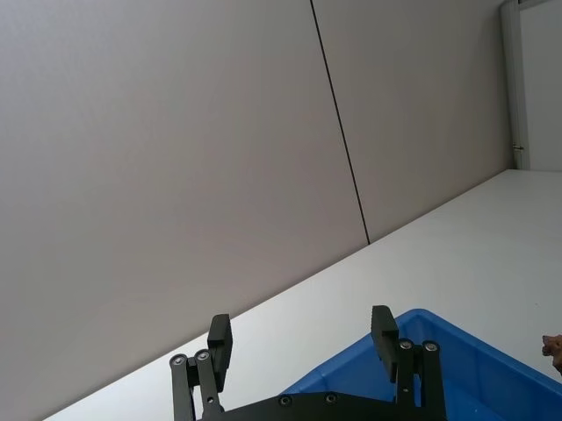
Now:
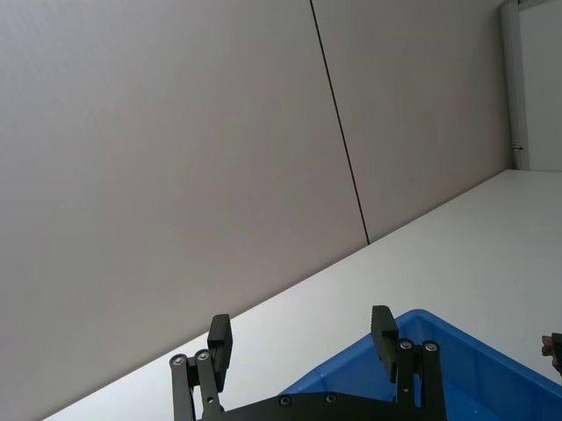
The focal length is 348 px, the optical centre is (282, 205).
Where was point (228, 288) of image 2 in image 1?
[229, 288]
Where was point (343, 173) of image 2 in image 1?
[344, 172]
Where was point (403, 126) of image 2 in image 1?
[403, 126]
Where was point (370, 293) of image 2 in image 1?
[371, 292]
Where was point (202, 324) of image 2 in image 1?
[202, 324]
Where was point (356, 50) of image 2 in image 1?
[357, 50]
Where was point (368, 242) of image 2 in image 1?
[368, 242]
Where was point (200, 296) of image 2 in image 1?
[200, 295]
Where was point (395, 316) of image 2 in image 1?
[395, 316]
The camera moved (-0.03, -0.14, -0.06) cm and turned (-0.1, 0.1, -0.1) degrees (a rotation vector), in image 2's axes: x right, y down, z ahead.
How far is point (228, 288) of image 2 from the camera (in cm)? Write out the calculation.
Same point in image 1: (229, 288)
Lens distortion: small
With the camera's turn undone = (229, 288) rotated by (0.1, -0.1, 0.1) degrees = (228, 287)
Disparity in y = 287 − 288 = -1 px, too small to triangulate
Depth by eye ≈ 55.1 cm
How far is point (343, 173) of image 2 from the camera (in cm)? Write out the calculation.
Same point in image 1: (344, 172)
Lens distortion: small
With the camera's turn undone = (344, 172) rotated by (0.1, -0.1, 0.1) degrees = (343, 172)
Disparity in y = 172 − 173 = -1 px, too small to triangulate
Depth by eye ≈ 61.1 cm
